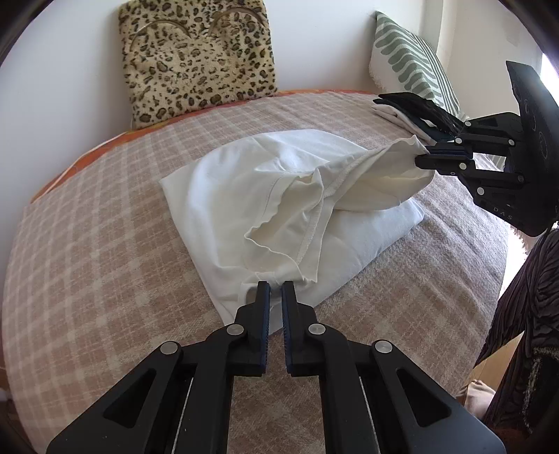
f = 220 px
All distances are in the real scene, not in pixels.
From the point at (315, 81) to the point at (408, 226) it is 683 mm.
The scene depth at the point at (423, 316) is 137 mm.
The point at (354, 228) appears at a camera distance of 161 mm.
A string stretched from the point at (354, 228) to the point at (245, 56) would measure 496 mm.
